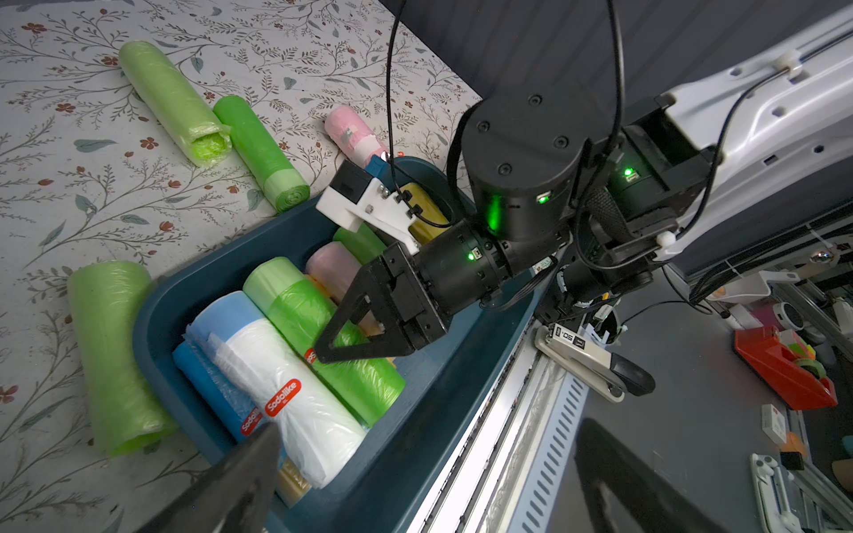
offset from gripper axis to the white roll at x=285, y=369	4.0 in left, 2.8 in down
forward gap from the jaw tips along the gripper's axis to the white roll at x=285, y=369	3.9 in
